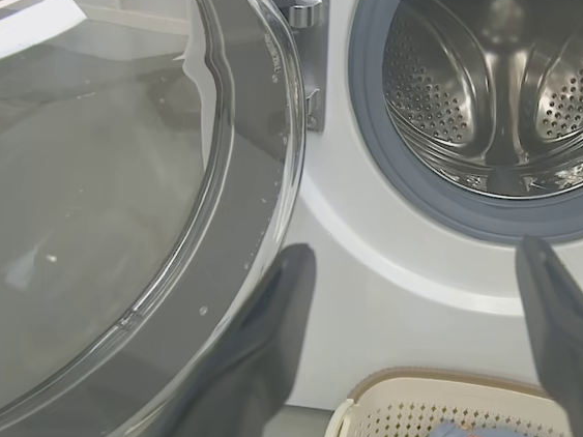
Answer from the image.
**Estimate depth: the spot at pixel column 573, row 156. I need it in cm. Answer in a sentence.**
The z-distance from the camera to the spot at pixel column 573, row 156 is 44.3cm.

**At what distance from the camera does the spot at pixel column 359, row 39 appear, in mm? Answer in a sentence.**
Looking through the camera, the spot at pixel column 359, row 39 is about 405mm away.

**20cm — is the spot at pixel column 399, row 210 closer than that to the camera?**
no

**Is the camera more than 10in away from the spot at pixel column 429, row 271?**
yes

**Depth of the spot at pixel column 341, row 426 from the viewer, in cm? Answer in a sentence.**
From the lens, the spot at pixel column 341, row 426 is about 50.5cm away.

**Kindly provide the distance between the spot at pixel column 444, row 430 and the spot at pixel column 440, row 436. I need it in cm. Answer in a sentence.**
The spot at pixel column 444, row 430 and the spot at pixel column 440, row 436 sit about 0.8cm from each other.

